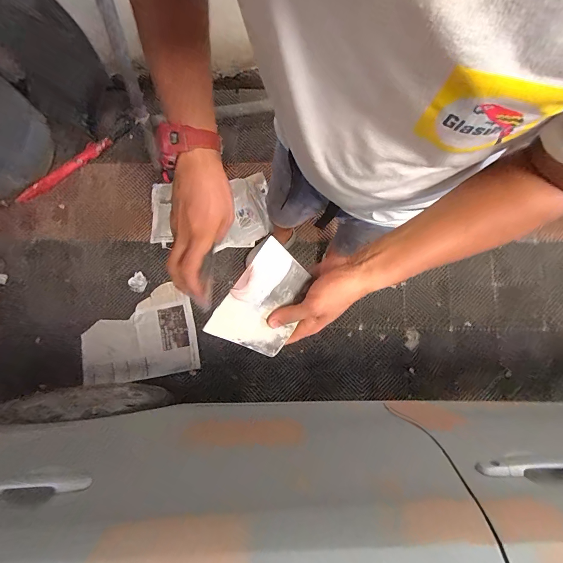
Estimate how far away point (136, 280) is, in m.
1.43
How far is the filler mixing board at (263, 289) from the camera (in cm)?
38.7
